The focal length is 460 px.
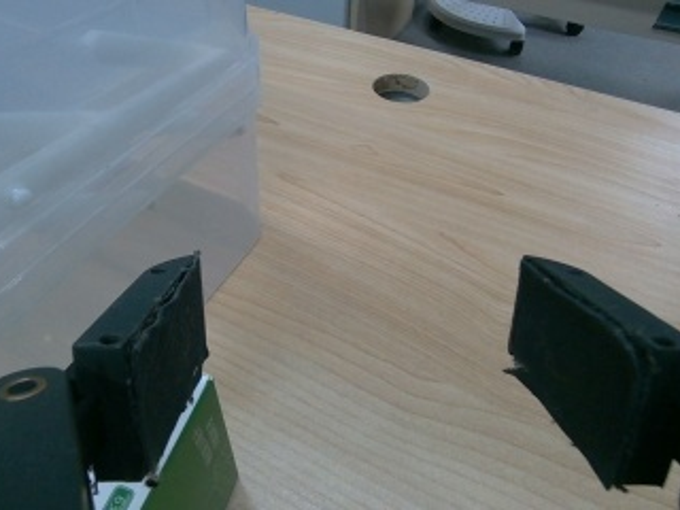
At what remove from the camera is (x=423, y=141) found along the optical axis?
0.361 metres

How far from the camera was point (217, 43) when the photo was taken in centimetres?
18.7

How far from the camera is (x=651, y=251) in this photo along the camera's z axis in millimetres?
294

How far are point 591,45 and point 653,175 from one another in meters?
1.895

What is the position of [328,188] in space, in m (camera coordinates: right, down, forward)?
(-0.008, -0.046, 0.319)

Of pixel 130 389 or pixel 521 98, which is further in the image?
pixel 521 98

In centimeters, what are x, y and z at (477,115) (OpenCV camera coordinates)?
(11.3, -11.6, 38.9)

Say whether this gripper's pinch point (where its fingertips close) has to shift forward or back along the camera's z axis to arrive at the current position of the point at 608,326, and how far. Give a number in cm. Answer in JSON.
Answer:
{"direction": "back", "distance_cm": 3.9}

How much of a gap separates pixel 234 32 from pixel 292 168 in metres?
0.141

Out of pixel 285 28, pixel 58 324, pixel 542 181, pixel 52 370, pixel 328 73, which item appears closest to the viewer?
pixel 52 370

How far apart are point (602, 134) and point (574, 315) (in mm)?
359

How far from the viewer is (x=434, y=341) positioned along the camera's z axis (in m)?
0.242

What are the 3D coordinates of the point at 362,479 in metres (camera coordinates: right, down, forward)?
(0.009, 0.095, 0.195)

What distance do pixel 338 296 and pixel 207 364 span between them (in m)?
0.079

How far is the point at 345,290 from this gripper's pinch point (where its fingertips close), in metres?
0.149

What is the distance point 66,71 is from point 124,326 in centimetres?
11.2

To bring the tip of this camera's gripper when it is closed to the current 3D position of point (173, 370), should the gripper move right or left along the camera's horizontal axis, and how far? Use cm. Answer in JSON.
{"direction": "left", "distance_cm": 3.2}

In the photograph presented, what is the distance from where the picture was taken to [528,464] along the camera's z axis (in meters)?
0.204

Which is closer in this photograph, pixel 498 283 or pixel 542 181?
pixel 498 283

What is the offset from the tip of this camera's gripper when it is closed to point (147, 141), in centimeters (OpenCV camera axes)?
(-7.2, -4.7, 4.8)

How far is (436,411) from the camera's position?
0.217 m

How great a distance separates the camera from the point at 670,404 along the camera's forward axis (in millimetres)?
68

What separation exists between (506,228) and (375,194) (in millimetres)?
88

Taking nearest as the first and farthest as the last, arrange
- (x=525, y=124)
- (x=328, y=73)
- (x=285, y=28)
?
(x=525, y=124) → (x=328, y=73) → (x=285, y=28)

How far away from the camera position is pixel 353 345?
238 millimetres

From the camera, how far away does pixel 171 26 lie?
16.8 cm

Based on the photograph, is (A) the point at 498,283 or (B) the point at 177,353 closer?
(B) the point at 177,353
